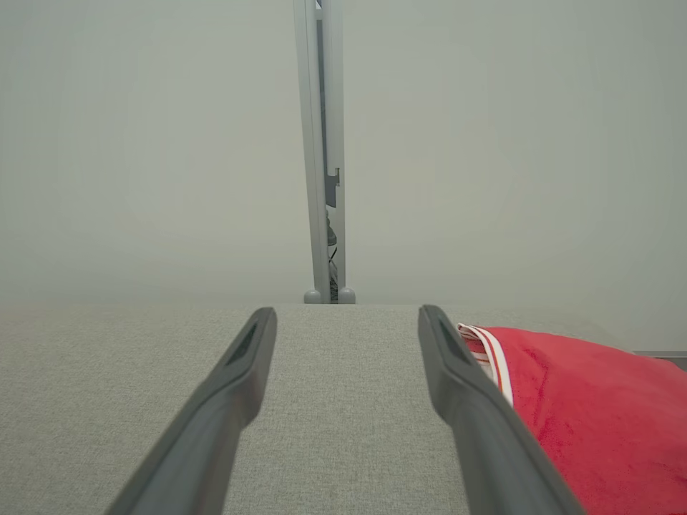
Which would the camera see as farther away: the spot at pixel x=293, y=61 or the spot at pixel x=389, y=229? the spot at pixel x=389, y=229
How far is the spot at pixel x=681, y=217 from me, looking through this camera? 69.4 centimeters
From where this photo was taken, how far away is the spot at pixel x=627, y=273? 74.4 centimeters
